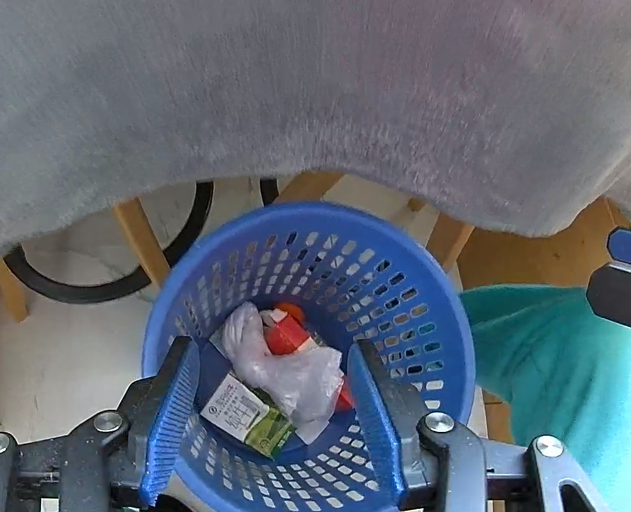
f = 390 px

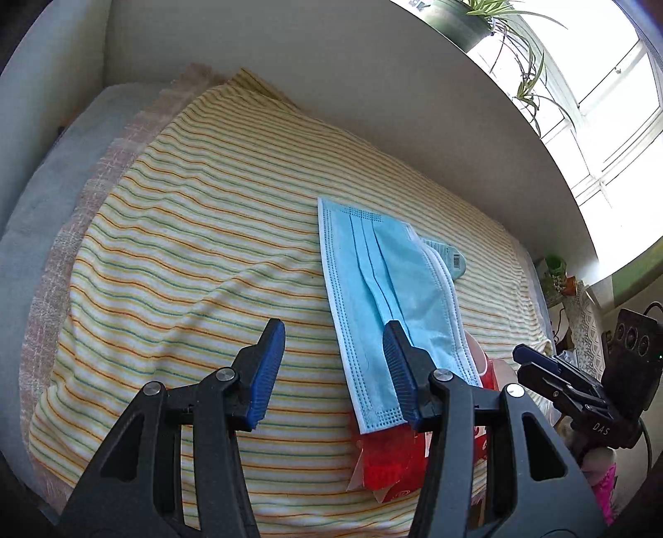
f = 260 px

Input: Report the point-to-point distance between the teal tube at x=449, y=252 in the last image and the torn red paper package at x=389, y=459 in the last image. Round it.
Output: 8 inches
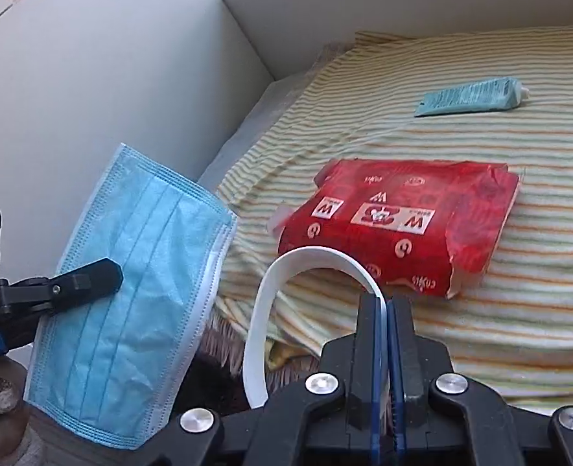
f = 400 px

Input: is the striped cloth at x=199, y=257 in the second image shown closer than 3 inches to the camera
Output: No
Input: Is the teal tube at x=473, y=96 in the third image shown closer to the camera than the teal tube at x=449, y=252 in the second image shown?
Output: No
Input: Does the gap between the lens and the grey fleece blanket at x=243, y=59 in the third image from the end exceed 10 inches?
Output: No
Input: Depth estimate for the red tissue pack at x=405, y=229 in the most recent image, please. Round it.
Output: 9 inches
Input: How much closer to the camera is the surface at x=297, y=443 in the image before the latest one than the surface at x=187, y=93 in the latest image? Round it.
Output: 19 inches
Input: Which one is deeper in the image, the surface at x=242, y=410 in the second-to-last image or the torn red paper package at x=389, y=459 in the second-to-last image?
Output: The torn red paper package at x=389, y=459 in the second-to-last image
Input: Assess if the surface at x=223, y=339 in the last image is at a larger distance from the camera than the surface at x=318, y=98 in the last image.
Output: No
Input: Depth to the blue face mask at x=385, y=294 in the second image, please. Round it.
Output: 6 inches
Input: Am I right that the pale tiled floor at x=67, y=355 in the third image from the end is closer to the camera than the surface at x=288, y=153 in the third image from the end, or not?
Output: No
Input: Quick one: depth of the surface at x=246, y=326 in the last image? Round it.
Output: 11 inches
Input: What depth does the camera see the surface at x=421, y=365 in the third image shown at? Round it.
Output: 3 inches
